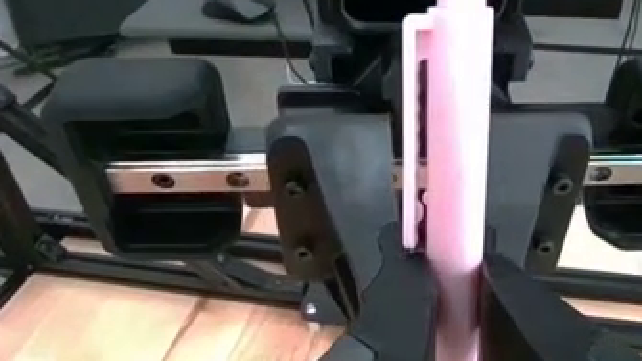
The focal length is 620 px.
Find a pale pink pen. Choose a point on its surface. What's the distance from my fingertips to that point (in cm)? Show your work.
Where the fingertips would meet: at (463, 281), depth ≈ 10.9 cm
Pale pink pen: at (449, 33), depth ≈ 9.8 cm
Forward = object depth − fingertip depth = 9.8 − 10.9 = -1.1 cm
Right of the fingertips ≈ -0.3 cm
Down from the fingertips ≈ -4.1 cm
Straight-line distance = √(forward² + right² + down²) = √((-1.1)² + (-0.3)² + (-4.1)²) = 4.3 cm
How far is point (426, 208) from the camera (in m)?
0.108
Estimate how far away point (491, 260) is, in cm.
10.3
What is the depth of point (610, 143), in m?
0.181
